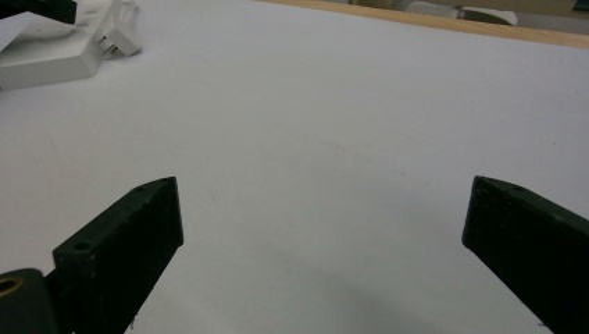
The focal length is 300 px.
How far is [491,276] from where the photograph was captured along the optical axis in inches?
5.48

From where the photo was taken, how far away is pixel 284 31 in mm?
358

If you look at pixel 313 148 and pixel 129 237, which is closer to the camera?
pixel 129 237

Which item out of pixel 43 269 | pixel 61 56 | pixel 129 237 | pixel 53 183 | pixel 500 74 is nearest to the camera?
pixel 129 237

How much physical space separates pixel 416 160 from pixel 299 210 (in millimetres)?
84

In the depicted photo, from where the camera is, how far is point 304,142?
0.702 feet

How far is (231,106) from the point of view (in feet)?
0.83

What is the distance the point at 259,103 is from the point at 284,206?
110 mm

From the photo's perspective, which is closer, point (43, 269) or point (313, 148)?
point (43, 269)

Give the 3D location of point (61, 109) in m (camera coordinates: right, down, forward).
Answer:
(-0.208, -0.051, 0.268)

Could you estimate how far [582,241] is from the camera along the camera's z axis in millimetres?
61

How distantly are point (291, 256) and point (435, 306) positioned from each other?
6.9 centimetres

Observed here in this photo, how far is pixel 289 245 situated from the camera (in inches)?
6.20

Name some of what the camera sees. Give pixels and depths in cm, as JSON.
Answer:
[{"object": "power strip", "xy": [49, 57], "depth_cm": 29.0}]

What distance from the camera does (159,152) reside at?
8.55 inches

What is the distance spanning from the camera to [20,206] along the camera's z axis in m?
0.19

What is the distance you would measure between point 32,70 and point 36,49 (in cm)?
3.1

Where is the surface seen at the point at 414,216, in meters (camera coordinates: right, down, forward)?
(0.066, 0.027, 0.165)
